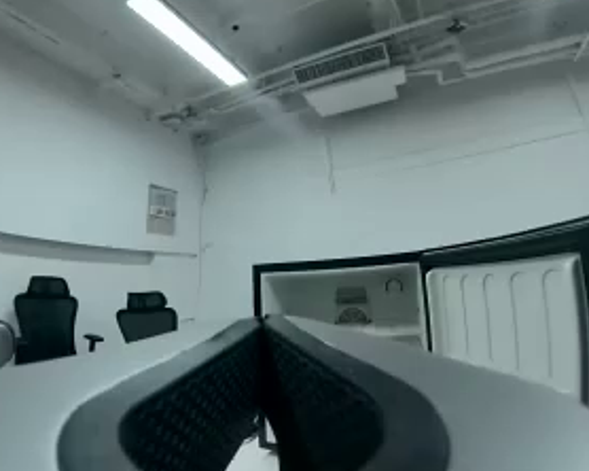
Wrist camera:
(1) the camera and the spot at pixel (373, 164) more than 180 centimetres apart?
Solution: Yes
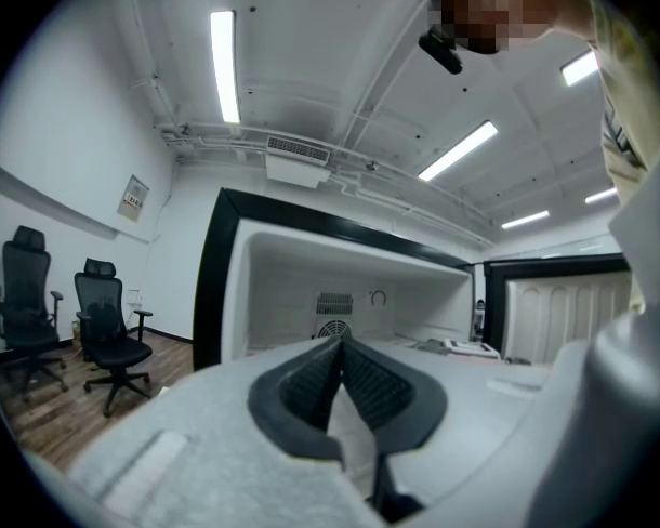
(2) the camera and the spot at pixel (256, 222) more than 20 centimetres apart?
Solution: No
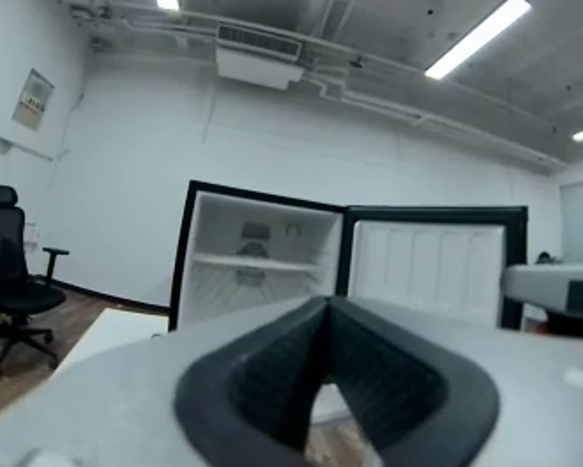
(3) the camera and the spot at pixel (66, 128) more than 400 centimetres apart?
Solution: No
